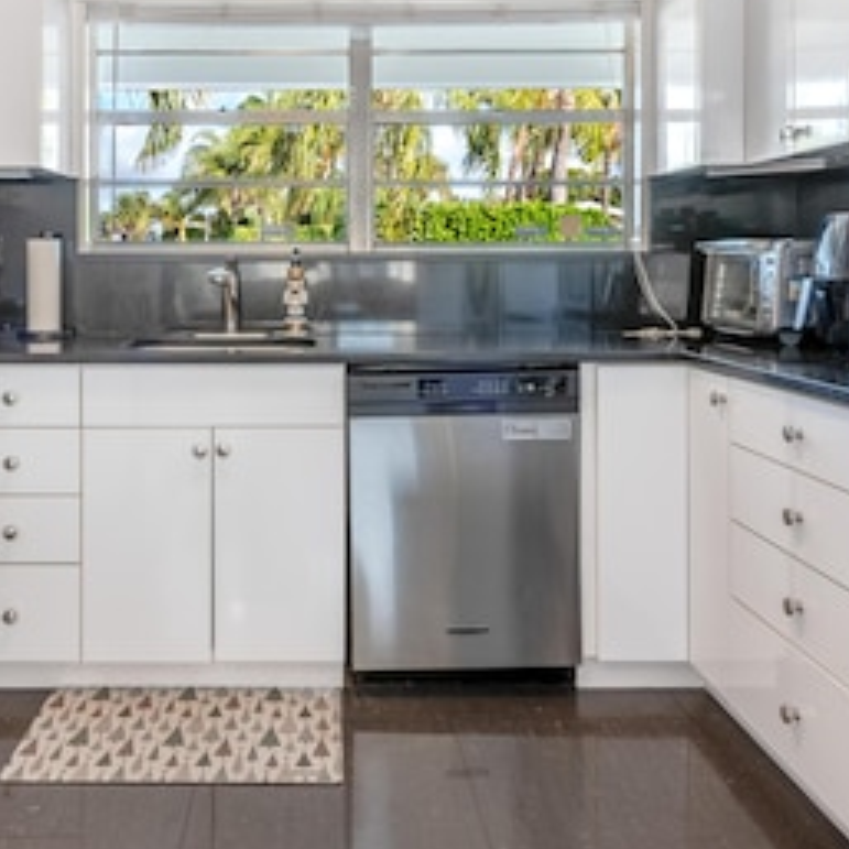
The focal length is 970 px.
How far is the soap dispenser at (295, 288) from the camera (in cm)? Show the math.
Edge pixels: (295, 252), (295, 334)
Real size ≈ 26.8 cm
Apparent size = 334 − 252 = 82 px
Distance from the camera = focal length × real size / apparent size = 970 × 26.8 / 82 = 317.0 cm
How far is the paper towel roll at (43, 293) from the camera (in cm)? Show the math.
Edge pixels: (44, 235), (43, 340)
Real size ≈ 33.3 cm
Apparent size = √((44 − 43)² + (340 − 235)²) = 105 px
Distance from the camera = focal length × real size / apparent size = 970 × 33.3 / 105 = 307.6 cm
